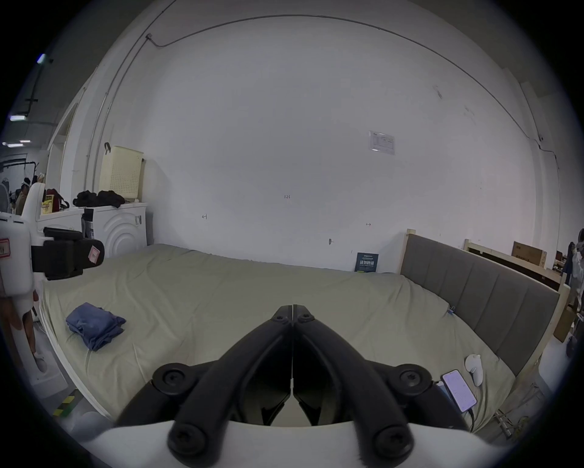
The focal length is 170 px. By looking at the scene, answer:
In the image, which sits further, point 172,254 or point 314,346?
point 172,254

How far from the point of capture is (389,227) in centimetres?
117.3

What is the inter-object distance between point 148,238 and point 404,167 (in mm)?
2372

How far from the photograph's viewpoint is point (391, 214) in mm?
1158

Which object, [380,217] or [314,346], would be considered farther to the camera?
[380,217]

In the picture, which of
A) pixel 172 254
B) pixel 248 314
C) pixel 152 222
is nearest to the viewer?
pixel 248 314

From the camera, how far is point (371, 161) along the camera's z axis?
43.66 inches

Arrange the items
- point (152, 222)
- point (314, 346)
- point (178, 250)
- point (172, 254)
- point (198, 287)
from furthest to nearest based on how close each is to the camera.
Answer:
1. point (152, 222)
2. point (178, 250)
3. point (172, 254)
4. point (198, 287)
5. point (314, 346)

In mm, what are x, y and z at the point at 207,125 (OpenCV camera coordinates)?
(-693, -893, 1131)

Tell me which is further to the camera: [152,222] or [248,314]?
[152,222]

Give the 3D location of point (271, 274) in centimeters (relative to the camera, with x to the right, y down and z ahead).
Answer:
(-12.1, 23.0, 97.1)

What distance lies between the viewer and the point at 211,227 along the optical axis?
125.4 centimetres

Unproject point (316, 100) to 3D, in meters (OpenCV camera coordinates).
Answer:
(0.188, -1.017, 1.055)

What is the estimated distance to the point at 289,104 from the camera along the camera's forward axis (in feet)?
3.523

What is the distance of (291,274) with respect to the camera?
1000mm

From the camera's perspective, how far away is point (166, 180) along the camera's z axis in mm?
1226

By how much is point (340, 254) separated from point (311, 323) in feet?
3.929

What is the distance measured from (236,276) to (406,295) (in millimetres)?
908

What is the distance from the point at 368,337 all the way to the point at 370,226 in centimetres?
87.0

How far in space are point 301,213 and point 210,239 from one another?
0.743 m

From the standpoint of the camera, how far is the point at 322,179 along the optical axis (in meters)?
1.156

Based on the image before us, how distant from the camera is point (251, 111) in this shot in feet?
3.599

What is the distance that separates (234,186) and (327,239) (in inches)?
30.50
